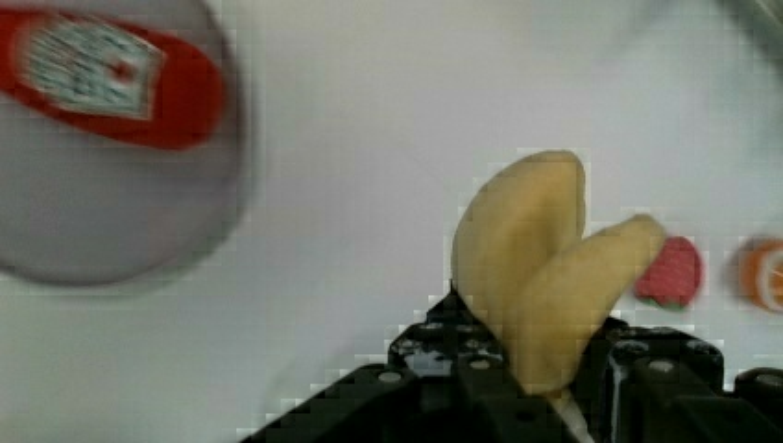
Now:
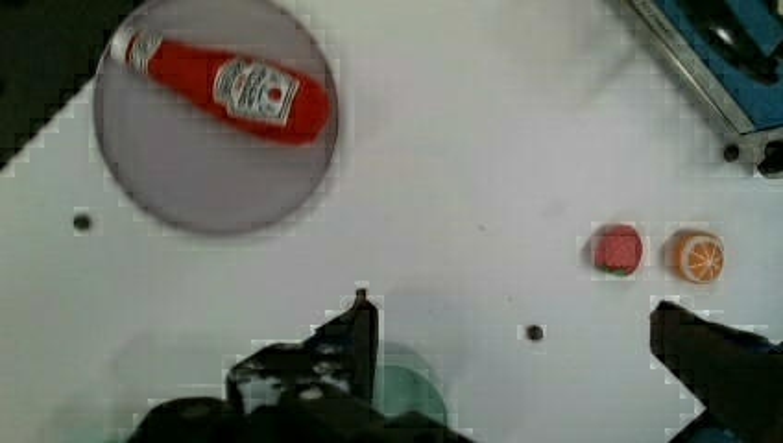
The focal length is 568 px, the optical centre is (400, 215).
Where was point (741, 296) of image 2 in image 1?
out of view
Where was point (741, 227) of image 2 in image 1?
out of view
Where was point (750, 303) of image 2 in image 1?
out of view
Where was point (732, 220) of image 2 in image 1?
out of view
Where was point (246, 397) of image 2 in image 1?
on the gripper
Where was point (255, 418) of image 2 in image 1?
on the gripper
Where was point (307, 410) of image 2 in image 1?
on the gripper
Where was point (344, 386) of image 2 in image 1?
on the gripper
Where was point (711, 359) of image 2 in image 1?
on the gripper
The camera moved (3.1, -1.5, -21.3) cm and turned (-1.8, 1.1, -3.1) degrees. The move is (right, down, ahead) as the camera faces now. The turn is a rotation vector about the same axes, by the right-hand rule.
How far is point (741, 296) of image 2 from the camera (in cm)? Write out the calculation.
In image 1: out of view, so can't triangulate
Depth by eye ≈ 55.2 cm
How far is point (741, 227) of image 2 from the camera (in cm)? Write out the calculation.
In image 1: out of view, so can't triangulate
Depth by eye ≈ 55.2 cm
